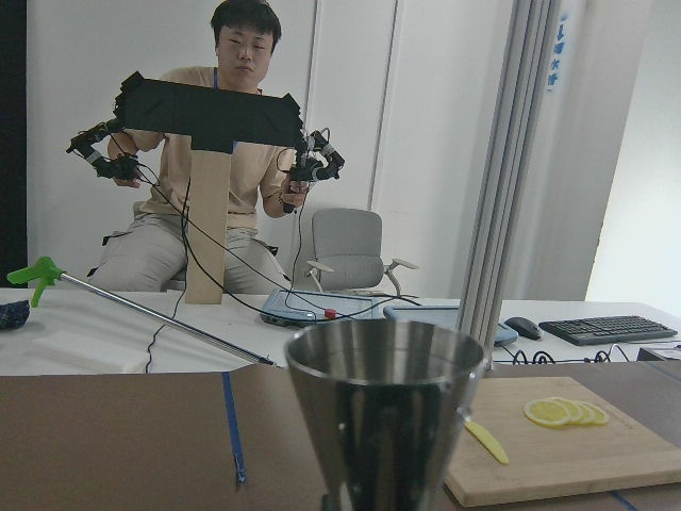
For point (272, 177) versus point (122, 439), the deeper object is point (272, 177).
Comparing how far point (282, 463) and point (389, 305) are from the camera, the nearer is point (282, 463).
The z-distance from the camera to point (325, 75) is 2547 millimetres.
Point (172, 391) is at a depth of 650 millimetres.
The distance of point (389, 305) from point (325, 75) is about 1584 millimetres.
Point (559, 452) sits 581 millimetres from the camera.
